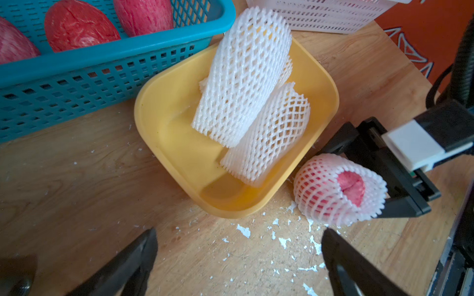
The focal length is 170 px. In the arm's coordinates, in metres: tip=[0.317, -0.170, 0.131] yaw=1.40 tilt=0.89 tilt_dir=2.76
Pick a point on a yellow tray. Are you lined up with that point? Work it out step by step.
Yellow tray: pixel (188, 153)
Where the gripper would land if lowered straight down: (215, 226)
Error right in the image ≈ -0.040 m
Error up in the image ≈ 0.080 m
Image right, in the arm's axes = (cos(yaw), sin(yaw)) = (cos(1.40), sin(1.40)) = (0.170, 0.985)
Image up, in the arm's axes = (-sin(yaw), cos(yaw)) = (-0.985, 0.170)
Move = error right × image right + error up × image up = -0.040 × (0.170, 0.985) + 0.080 × (-0.985, 0.170) = (-0.086, -0.026) m
Target = tip + move = (0.317, -0.170) + (-0.086, -0.026) = (0.231, -0.196) m
Length of the move = √((-0.086)² + (-0.026)²) = 0.090 m
Lined up (within 0.02 m)? 0.090 ≥ 0.02, so no
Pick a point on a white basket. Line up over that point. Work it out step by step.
White basket: pixel (321, 15)
Where the gripper would land if lowered straight down: (215, 226)
Error right in the image ≈ 0.182 m
Error up in the image ≈ 0.352 m
Image right, in the arm's axes = (cos(yaw), sin(yaw)) = (cos(1.40), sin(1.40)) = (0.170, 0.985)
Image up, in the arm's axes = (-sin(yaw), cos(yaw)) = (-0.985, 0.170)
Move = error right × image right + error up × image up = 0.182 × (0.170, 0.985) + 0.352 × (-0.985, 0.170) = (-0.316, 0.239) m
Target = tip + move = (0.317, -0.170) + (-0.316, 0.239) = (0.001, 0.069) m
Length of the move = √((-0.316)² + 0.239²) = 0.396 m
Already lined up (within 0.02 m)? 0.396 ≥ 0.02, so no
